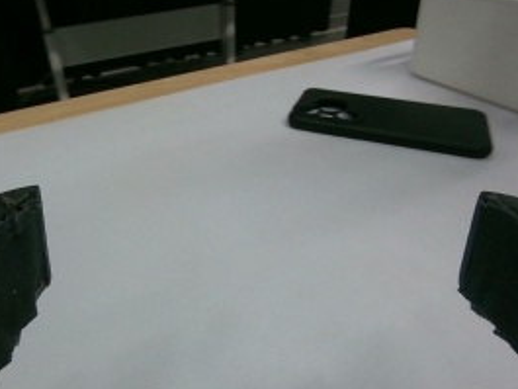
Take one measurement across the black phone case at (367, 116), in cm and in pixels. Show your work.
Actual span ≈ 15.9 cm
Edge pixels: (295, 105), (488, 136)
Span in the image = √((488 − 295)² + (136 − 105)²) = 195 px
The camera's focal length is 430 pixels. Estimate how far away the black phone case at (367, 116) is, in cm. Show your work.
Distance from the camera = focal length × actual span / span in the image = 430 × 15.9 / 195 = 35.1 cm
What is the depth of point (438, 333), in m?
0.204
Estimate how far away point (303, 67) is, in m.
0.505
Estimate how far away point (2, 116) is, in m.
0.464
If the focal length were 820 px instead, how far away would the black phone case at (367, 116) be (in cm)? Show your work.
Distance from the camera = focal length × actual span / span in the image = 820 × 15.9 / 195 = 66.9 cm
